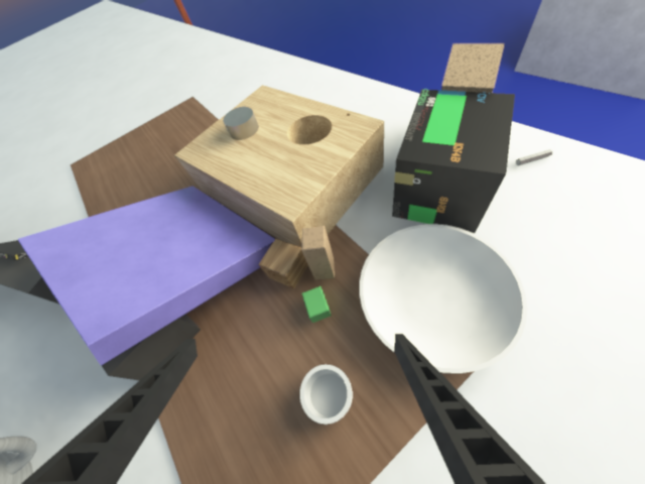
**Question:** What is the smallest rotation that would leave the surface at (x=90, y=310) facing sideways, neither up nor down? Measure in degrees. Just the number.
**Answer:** 64

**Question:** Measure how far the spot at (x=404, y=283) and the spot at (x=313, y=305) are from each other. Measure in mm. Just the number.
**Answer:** 86

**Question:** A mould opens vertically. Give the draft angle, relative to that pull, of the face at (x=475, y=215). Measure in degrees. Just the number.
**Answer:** 0

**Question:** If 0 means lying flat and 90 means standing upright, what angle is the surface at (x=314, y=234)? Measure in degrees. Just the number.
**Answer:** 0

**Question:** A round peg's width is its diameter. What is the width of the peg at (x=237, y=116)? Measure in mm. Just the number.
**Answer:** 35

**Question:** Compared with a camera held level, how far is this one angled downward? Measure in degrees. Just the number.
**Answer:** 57

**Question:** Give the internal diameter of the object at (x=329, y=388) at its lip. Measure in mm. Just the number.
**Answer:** 33

